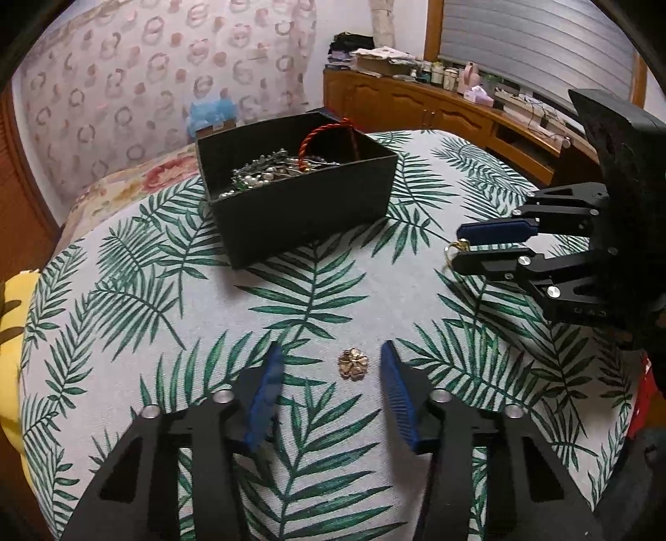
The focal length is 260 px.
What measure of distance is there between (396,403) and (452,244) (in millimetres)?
131

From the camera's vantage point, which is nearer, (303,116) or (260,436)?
(260,436)

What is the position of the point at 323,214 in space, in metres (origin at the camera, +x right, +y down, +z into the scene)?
(-0.006, -0.046, 0.166)

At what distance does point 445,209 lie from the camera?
0.215m

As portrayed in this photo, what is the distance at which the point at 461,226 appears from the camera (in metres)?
0.163

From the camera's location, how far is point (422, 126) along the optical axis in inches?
48.48

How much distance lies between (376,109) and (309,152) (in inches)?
63.99

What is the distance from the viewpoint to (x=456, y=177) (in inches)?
10.14

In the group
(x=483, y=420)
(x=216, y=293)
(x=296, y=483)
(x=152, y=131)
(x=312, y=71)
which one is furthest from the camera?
(x=312, y=71)

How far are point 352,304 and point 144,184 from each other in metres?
1.101

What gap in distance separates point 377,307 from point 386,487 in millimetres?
101

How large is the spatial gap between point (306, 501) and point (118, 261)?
0.229m

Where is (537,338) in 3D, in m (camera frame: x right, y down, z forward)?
(0.145, 0.039, 0.136)

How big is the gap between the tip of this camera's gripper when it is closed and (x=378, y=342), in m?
0.026

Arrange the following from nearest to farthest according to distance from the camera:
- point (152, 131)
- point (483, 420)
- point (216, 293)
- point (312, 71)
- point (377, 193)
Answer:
point (483, 420) → point (216, 293) → point (377, 193) → point (152, 131) → point (312, 71)

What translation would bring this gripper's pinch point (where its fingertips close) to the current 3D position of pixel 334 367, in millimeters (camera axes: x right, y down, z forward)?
(1, 9, -3)

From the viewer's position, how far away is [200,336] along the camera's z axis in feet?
0.438

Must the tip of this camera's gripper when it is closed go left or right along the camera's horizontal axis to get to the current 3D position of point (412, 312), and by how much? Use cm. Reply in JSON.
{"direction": "right", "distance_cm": 4.8}

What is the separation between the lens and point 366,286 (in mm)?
159

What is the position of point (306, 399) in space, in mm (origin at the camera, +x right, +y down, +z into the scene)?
(-13, 57, 116)

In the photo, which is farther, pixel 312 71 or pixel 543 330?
pixel 312 71

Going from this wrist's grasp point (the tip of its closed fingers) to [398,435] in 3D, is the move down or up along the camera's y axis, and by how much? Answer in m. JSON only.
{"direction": "down", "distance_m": 0.039}

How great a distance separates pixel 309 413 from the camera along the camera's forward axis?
11.2 centimetres

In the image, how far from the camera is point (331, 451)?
0.101 metres

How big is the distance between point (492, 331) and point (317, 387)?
0.114 meters

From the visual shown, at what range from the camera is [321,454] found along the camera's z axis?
100mm

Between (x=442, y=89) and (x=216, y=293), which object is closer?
(x=216, y=293)
